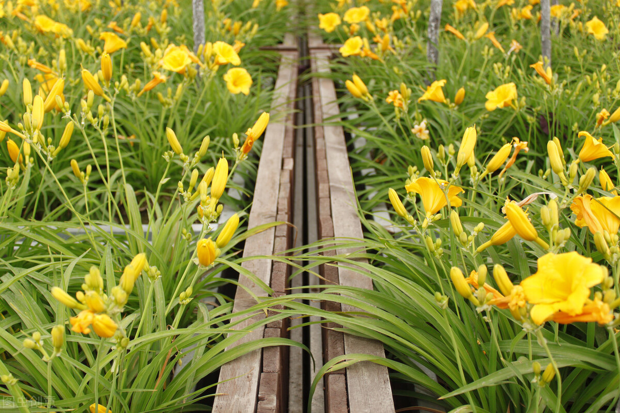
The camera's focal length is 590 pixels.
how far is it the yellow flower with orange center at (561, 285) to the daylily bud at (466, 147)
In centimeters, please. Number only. 22.1
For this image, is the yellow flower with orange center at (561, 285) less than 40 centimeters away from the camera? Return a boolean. false
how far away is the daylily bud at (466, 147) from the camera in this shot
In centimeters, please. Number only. 66.3
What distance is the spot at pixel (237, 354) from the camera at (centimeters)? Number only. 66.8
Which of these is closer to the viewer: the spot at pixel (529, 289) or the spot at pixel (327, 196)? spot at pixel (529, 289)
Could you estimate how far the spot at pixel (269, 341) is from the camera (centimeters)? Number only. 67.6
